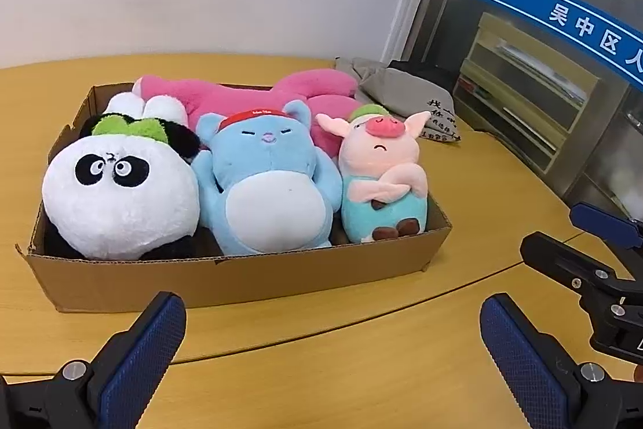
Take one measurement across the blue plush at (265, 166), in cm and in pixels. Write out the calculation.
Real size ≈ 15.2 cm
Edge pixels: (258, 110), (277, 252)
Size in the image = √((277 − 258)² + (252 − 110)²) = 143 px
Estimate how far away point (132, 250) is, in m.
0.279
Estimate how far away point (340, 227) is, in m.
0.446
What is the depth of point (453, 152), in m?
0.755
